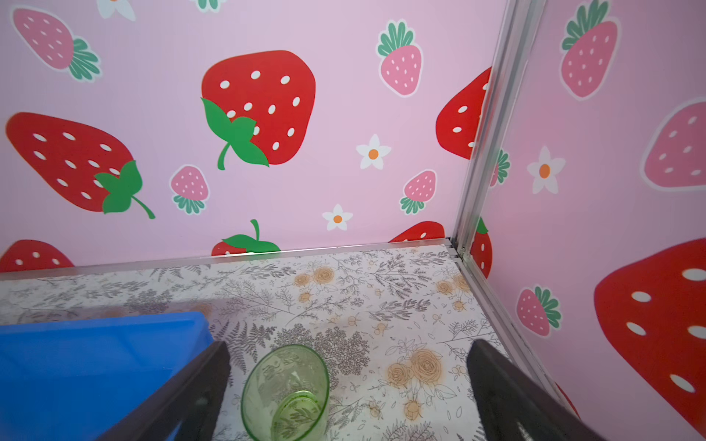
[request] what depth is the spot at (72, 40) at
I need it in m. Roughly is fine. Tell me briefly.
[reply] Close to 0.34 m.
[request] what depth is the spot at (467, 377) at
I need it in m. Roughly is fine. Tell me briefly.
[reply] Close to 0.33 m.
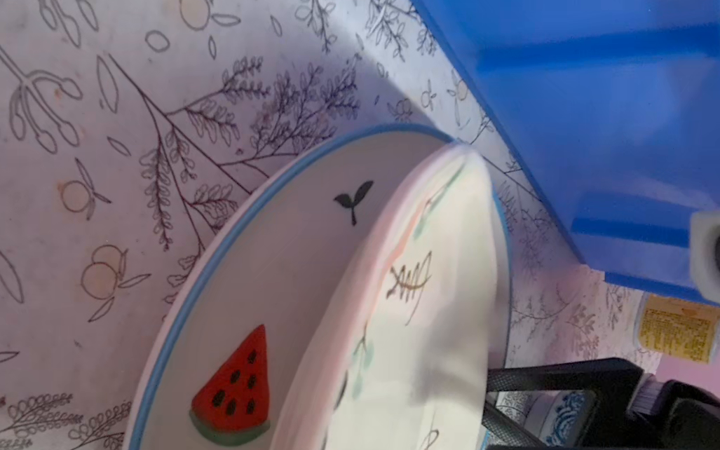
[request] what depth is the spot at (589, 364) at
I need it in m. Roughly is fine. Tell me briefly.
[reply] Close to 0.25 m.
[request] what depth is the spot at (449, 343) at
I need it in m. Roughly is fine. Tell me briefly.
[reply] Close to 0.21 m.
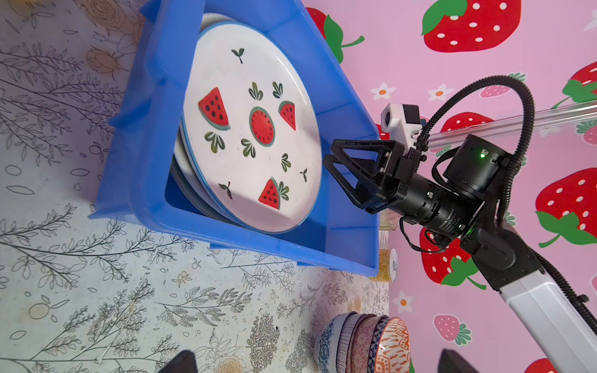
[request] what depth is the spot at (102, 328) at
I need it in m. Roughly is fine. Tell me briefly.
[reply] Close to 0.20 m.
[request] what depth is the spot at (88, 214) at
I need it in m. Roughly is fine. Tell me briefly.
[reply] Close to 0.21 m.
